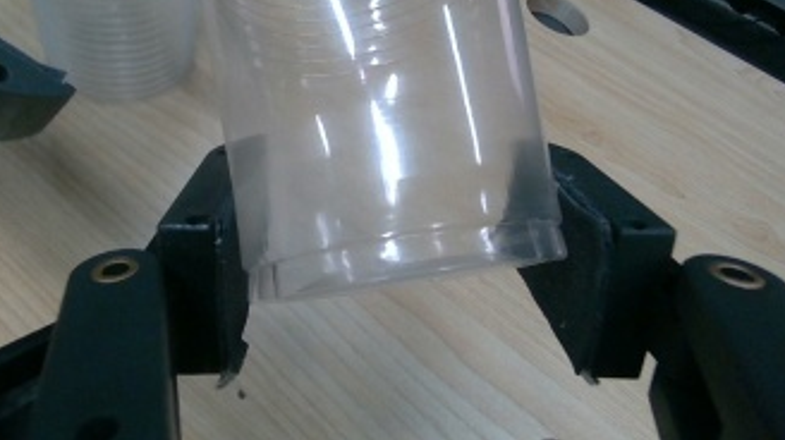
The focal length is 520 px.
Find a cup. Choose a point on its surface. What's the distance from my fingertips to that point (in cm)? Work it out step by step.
Where the fingertips would meet: pixel (377, 185), depth: about 11.2 cm
Cup: pixel (388, 161), depth: about 7.2 cm
Forward = object depth - fingertip depth = 7.2 - 11.2 = -4.0 cm
Right of the fingertips: about -0.2 cm
Down from the fingertips: about -0.6 cm
Straight-line distance = sqrt(forward^2 + right^2 + down^2) = sqrt((-4.0)^2 + (-0.2)^2 + (-0.6)^2) = 4.0 cm
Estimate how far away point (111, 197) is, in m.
0.216
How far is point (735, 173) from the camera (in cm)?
31.9
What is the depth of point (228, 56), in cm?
7.9
